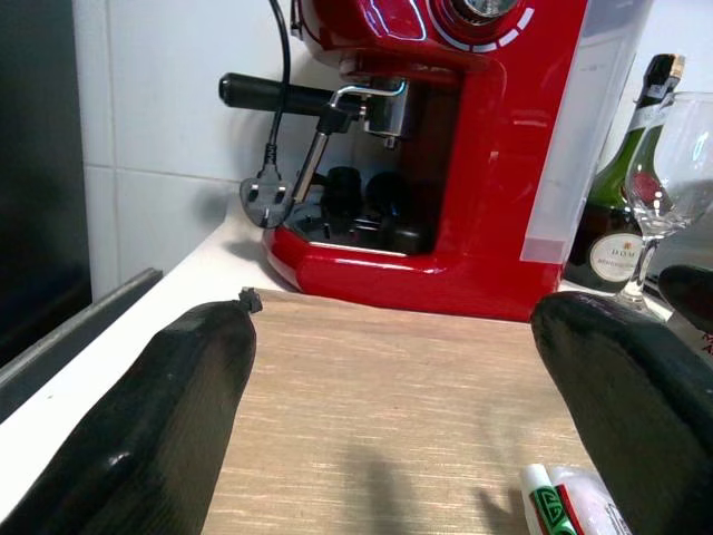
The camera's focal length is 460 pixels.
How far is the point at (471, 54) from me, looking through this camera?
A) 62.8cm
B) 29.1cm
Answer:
B)
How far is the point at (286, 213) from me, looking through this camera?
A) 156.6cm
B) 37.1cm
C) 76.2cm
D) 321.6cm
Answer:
B)
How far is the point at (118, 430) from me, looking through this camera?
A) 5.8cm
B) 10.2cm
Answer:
A)
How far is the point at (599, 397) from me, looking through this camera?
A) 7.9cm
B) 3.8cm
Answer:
A)
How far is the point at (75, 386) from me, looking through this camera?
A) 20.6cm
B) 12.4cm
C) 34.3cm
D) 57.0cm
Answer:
A)
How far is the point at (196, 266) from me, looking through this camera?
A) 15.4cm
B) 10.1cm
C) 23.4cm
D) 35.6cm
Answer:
D)
